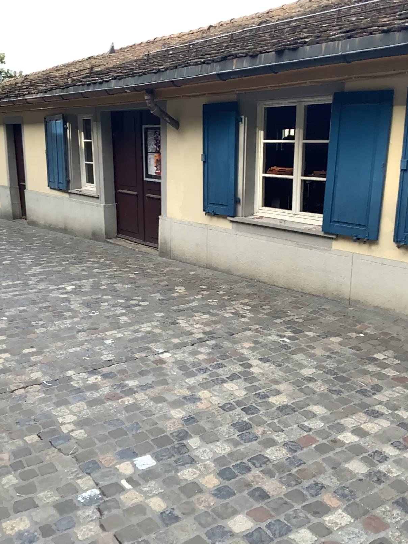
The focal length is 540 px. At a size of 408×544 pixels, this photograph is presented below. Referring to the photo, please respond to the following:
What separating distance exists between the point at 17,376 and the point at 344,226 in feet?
9.91

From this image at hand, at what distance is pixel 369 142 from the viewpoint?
4557 mm

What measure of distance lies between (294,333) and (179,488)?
2.18 meters

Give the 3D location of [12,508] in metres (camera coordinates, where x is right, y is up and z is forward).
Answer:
(-0.83, -1.02, 2.33)

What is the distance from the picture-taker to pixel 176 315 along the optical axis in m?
4.97

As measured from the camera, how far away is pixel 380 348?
410cm

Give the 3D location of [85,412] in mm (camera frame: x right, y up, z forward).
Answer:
(-687, -813, 3143)

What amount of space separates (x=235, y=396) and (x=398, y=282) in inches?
78.5

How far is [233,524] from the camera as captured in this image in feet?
7.44

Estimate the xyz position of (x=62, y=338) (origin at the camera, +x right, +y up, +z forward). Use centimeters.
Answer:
(-114, -54, 434)

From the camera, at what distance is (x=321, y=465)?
2668 millimetres

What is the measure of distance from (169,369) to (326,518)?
1.68m

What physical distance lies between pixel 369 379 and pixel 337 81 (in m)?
2.68

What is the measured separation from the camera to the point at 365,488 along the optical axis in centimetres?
250

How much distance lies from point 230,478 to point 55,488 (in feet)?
2.65

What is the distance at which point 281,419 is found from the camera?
309 centimetres

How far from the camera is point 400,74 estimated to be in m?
4.04

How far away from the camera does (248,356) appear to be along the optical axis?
13.0 ft
